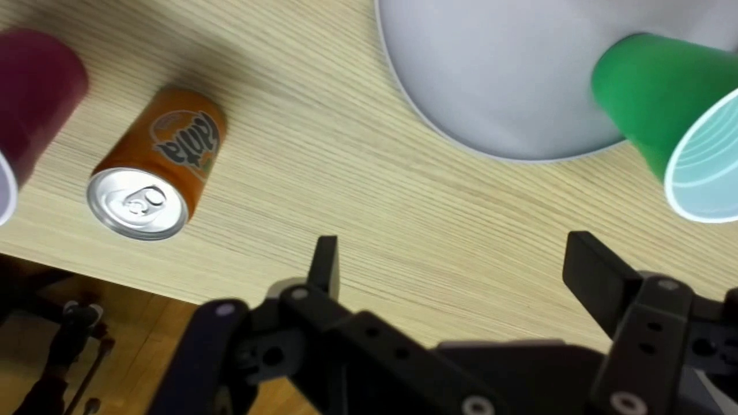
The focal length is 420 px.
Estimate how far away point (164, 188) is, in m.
0.234
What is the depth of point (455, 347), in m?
0.093
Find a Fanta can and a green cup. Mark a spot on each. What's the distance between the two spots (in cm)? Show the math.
Fanta can: at (185, 138), depth ≈ 26.0 cm
Green cup: at (651, 101), depth ≈ 23.9 cm
Gap across the image ≈ 27.5 cm
Depth gap = 26.0 − 23.9 = 2.1 cm
Straight-line distance = √(gap across the image² + depth gap²) = √(27.5² + 2.1²) = 27.6 cm
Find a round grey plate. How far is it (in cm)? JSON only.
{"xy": [507, 93], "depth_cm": 31.4}
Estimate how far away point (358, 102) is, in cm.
31.8
